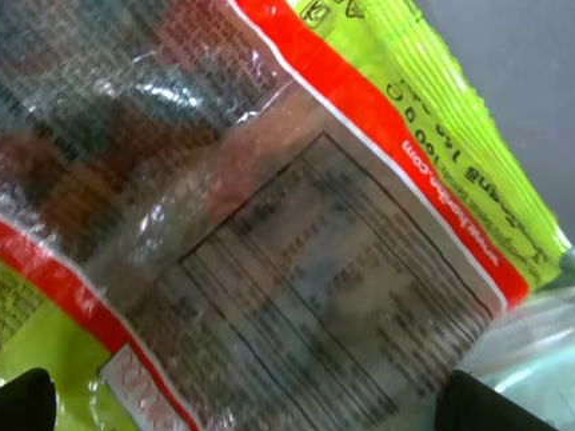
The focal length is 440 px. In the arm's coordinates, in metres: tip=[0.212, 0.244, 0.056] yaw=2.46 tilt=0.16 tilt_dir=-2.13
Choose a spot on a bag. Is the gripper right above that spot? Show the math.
Bag: at (166, 199)
Spot straight below the gripper: (237, 395)
Error right in the picture ≈ -0.016 m
Error up in the picture ≈ 0.041 m
Picture right, in the arm's axes = (cos(yaw), sin(yaw)) = (cos(2.46), sin(2.46)) = (-0.777, 0.630)
Picture up, in the arm's axes = (-sin(yaw), cos(yaw)) = (-0.630, -0.777)
Move = error right * picture right + error up * picture up = -0.016 * (-0.777, 0.630) + 0.041 * (-0.630, -0.777) = (-0.013, -0.042) m
Goal = tip + move = (0.212, 0.244) + (-0.013, -0.042) = (0.199, 0.202) m
Distance to move = sqrt((-0.013)^2 + (-0.042)^2) = 0.044 m
Lined up (within 0.02 m)? 0.044 >= 0.02, so no
